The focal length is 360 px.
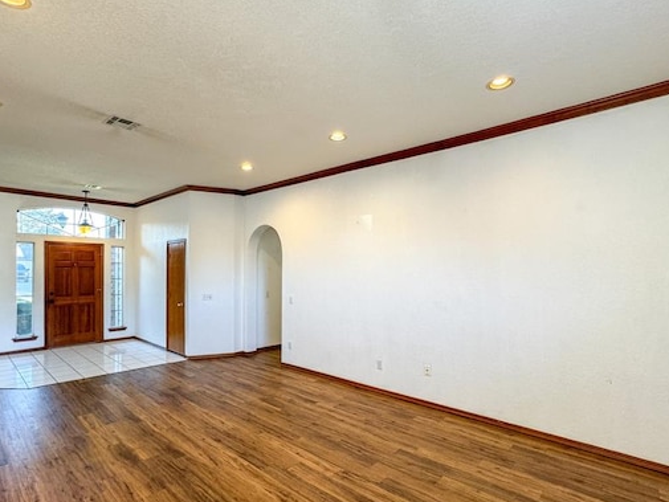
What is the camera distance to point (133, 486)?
8.28 ft

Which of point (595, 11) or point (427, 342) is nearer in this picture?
point (595, 11)

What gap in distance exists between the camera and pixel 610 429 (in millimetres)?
3153

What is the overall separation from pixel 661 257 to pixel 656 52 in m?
1.48

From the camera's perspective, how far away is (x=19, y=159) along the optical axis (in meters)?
4.38

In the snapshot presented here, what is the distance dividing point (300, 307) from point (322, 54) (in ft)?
12.9

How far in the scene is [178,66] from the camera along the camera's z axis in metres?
2.42

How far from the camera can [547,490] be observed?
106 inches

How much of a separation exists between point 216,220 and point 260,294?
1574 millimetres

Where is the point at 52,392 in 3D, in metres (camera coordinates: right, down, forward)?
(-3.54, 1.77, 4.30)

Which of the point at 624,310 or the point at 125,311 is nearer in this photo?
the point at 624,310

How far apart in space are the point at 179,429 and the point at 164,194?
14.8ft

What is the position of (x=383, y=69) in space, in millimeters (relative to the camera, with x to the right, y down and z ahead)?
(330, -1277, 2579)

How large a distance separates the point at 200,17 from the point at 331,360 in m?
4.33

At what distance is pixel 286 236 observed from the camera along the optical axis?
5.78 metres

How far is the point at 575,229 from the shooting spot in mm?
3338

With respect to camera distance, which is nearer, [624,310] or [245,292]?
[624,310]

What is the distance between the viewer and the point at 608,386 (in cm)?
316

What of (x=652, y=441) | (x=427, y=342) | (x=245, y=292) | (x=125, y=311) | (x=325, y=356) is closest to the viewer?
(x=652, y=441)

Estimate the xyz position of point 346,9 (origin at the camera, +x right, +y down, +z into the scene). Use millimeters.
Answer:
(54, -1302, 1959)

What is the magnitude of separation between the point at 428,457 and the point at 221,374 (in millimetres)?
3242

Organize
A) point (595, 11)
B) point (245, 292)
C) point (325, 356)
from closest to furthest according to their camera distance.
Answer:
1. point (595, 11)
2. point (325, 356)
3. point (245, 292)

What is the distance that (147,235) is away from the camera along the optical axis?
7.21 meters
